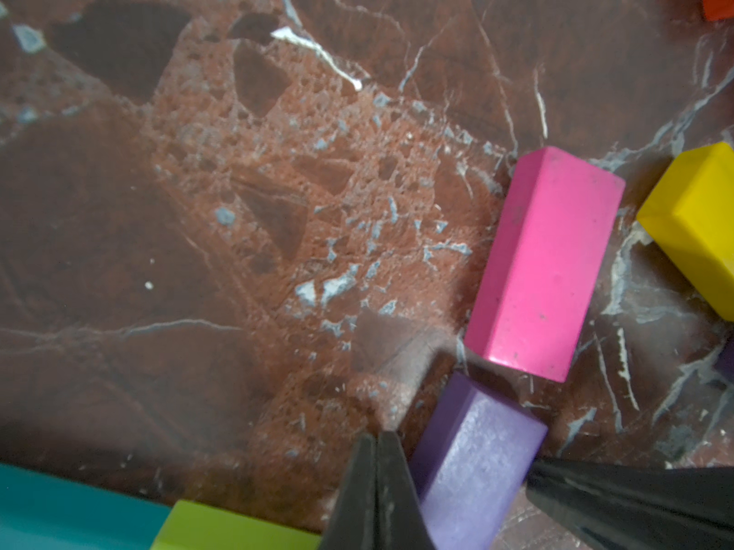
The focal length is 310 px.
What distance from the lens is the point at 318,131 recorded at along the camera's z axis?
90mm

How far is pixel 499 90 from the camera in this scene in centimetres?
9.7

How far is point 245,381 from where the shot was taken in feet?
0.303

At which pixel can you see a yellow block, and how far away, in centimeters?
[721,233], 9.6 centimeters

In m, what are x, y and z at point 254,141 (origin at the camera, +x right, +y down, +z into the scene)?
(-0.031, -0.035, 0.087)

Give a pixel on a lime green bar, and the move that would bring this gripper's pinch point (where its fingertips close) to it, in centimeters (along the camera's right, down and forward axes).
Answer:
(225, 528), offset (-4.3, 1.7, -0.7)

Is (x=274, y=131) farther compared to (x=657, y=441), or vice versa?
(x=657, y=441)

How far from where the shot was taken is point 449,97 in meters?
0.094

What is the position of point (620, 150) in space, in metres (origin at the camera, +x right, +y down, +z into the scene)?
(0.089, -0.041, 0.105)

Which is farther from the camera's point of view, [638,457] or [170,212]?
[638,457]

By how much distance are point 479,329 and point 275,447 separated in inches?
2.78

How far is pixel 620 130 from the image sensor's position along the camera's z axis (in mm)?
104

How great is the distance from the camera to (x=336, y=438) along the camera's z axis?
0.321 ft

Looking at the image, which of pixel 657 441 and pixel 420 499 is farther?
pixel 657 441

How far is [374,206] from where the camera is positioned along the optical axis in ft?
0.308

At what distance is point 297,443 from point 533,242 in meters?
0.090

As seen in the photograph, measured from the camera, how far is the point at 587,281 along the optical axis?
0.090 m

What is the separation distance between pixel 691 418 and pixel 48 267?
223 millimetres

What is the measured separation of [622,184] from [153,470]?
0.519 feet
